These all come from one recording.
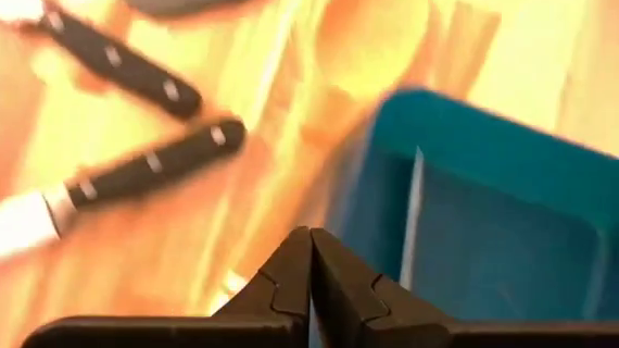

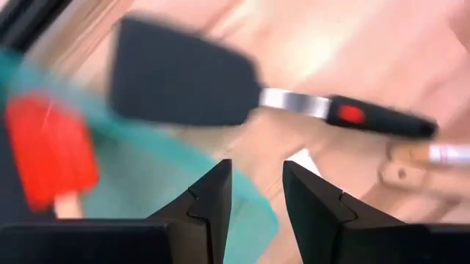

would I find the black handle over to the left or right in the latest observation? right
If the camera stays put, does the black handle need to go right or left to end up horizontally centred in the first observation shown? right
